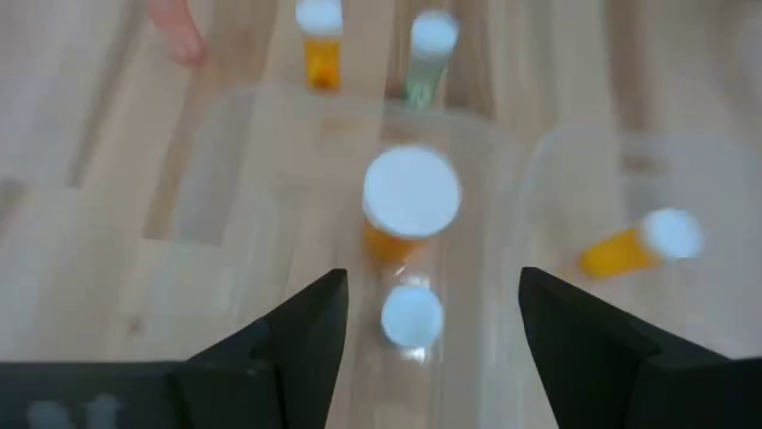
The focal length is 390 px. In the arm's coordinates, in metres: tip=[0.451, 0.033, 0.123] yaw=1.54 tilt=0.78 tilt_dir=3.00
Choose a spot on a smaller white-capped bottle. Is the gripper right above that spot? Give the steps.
Smaller white-capped bottle: pixel (412, 316)
Where the gripper would land: (394, 313)
Gap right in the image ≈ 0.008 m
Gap up in the image ≈ -0.001 m
Image right, in the arm's axes = (cos(yaw), sin(yaw)) = (cos(1.54), sin(1.54)) = (0.031, 1.000)
Image up, in the arm's axes = (-sin(yaw), cos(yaw)) = (-1.000, 0.031)
Move = gap right · image right + gap up · image up = 0.008 · (0.031, 1.000) + (-0.001) · (-1.000, 0.031) = (0.001, 0.008) m
New position = tip + move = (0.451, 0.033) + (0.001, 0.008) = (0.452, 0.041) m
Length of the move = √(0.001² + 0.008²) = 0.008 m
Lined up (within 0.02 m)? 0.008 < 0.02, so yes
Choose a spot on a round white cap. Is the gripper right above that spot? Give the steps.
Round white cap: pixel (410, 204)
Where the gripper would land: (394, 313)
Gap right in the image ≈ 0.007 m
Gap up in the image ≈ 0.046 m
Image right, in the arm's axes = (cos(yaw), sin(yaw)) = (cos(1.54), sin(1.54)) = (0.031, 1.000)
Image up, in the arm's axes = (-sin(yaw), cos(yaw)) = (-1.000, 0.031)
Move = gap right · image right + gap up · image up = 0.007 · (0.031, 1.000) + 0.046 · (-1.000, 0.031) = (-0.046, 0.008) m
New position = tip + move = (0.451, 0.033) + (-0.046, 0.008) = (0.405, 0.041) m
Length of the move = √((-0.046)² + 0.008²) = 0.047 m
Lined up (within 0.02 m)? 0.047 ≥ 0.02, so no
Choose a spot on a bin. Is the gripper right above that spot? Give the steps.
Bin: pixel (500, 155)
Where the gripper would land: (394, 313)
Gap right in the image ≈ 0.083 m
Gap up in the image ≈ 0.119 m
Image right, in the arm's axes = (cos(yaw), sin(yaw)) = (cos(1.54), sin(1.54)) = (0.031, 1.000)
Image up, in the arm's axes = (-sin(yaw), cos(yaw)) = (-1.000, 0.031)
Move = gap right · image right + gap up · image up = 0.083 · (0.031, 1.000) + 0.119 · (-1.000, 0.031) = (-0.116, 0.087) m
New position = tip + move = (0.451, 0.033) + (-0.116, 0.087) = (0.335, 0.120) m
Length of the move = √((-0.116)² + 0.087²) = 0.145 m
Lined up (within 0.02 m)? 0.145 ≥ 0.02, so no
